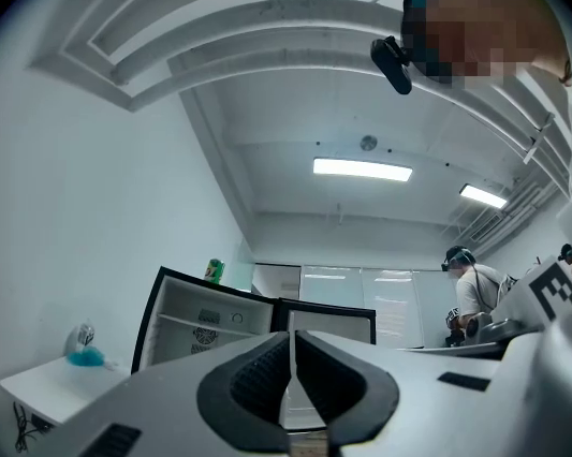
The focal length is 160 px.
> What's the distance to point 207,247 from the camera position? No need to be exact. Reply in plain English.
Point 207,247 is at a depth of 5 ft.
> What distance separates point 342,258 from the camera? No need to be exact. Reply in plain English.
Point 342,258 has a depth from the camera of 9 ft.
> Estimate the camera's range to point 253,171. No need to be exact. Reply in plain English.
Looking through the camera, point 253,171 is about 9 ft away.
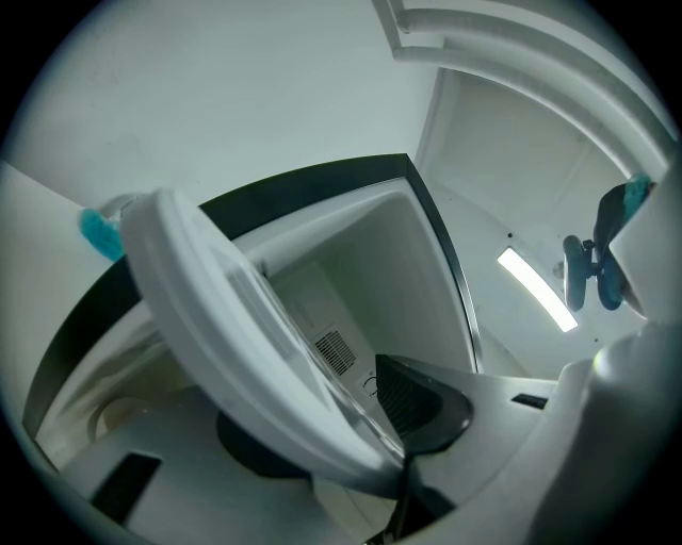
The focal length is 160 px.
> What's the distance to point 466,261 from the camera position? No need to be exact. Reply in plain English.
Point 466,261 is at a depth of 7 ft.
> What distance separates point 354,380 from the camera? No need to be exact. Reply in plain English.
Point 354,380 has a depth from the camera of 1 ft.
